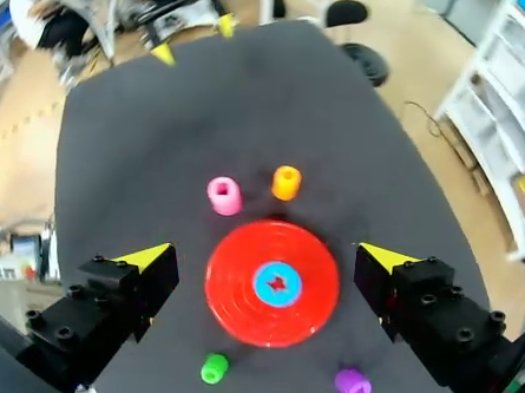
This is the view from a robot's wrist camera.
With a depth crop keeping only points farther than some threshold, which of the green cylinder at (x=214, y=369) or the pink cylinder at (x=224, y=195) could be kept while the other is removed?
=> the pink cylinder
If the screen darkens row by row starting at the top, which of the pink cylinder at (x=224, y=195) or the green cylinder at (x=214, y=369) goes dark first?
=> the pink cylinder
Rebuilding this photo as paper cutout layers, should the green cylinder at (x=214, y=369) be placed behind the orange cylinder at (x=287, y=179)?
=> no
